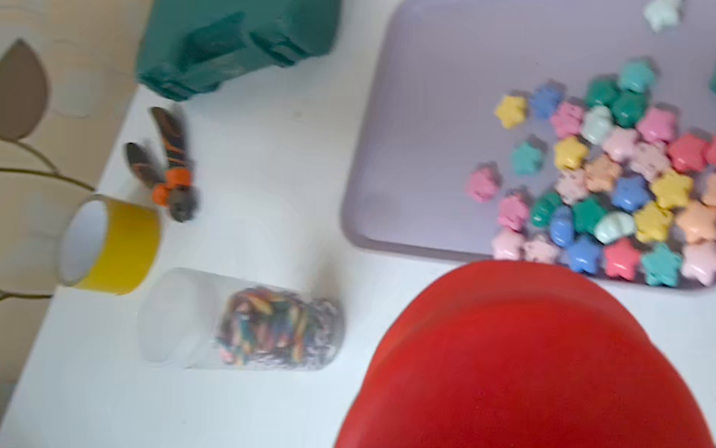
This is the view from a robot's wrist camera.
Is the spot at column 453, row 416 nearer to the point the photo was taken from than the spot at column 34, row 398? (Y/N)
Answer:
Y
Which is nearer in depth, the spot at column 601, row 421 or the spot at column 477, row 133?
Answer:
The spot at column 601, row 421
What's the as-the-crow-flies distance from the spot at column 34, row 398 to the spot at column 477, row 133?
Answer:
About 59.7cm
Determine whether the spot at column 694, row 160 or the spot at column 601, row 143 is closer to the camera.
Answer:
The spot at column 694, row 160
From the camera, how far is the spot at column 640, row 1?
Answer:
About 30.6cm
Taking depth into account, what's the distance between the spot at column 601, row 143 and the spot at column 453, row 416?
Answer:
About 27.3cm
